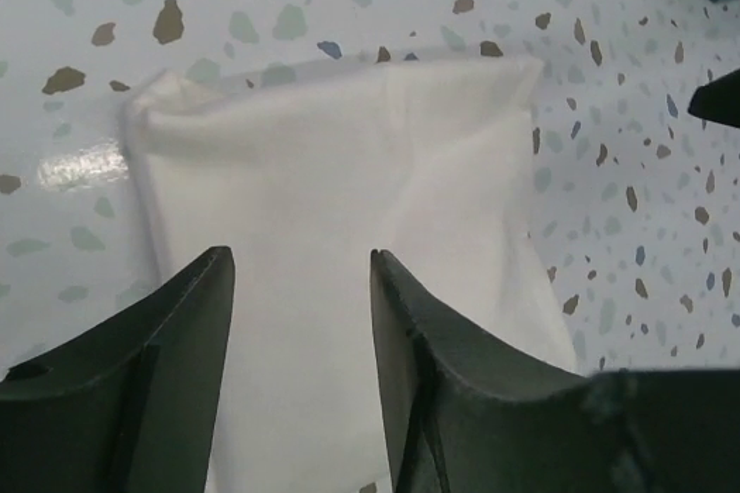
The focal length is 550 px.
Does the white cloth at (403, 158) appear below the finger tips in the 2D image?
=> No.
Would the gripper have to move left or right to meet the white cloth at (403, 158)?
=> Right, as far as I can tell.
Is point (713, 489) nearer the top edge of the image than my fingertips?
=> No.
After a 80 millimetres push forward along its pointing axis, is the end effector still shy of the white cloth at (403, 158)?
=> yes
